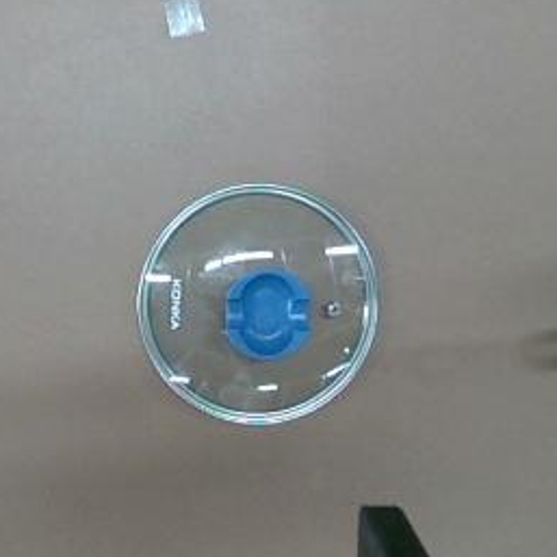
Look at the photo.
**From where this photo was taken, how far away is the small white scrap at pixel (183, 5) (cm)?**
59.6 cm.

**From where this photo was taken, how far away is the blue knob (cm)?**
56.1 cm.

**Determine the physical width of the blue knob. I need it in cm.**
5.5 cm.

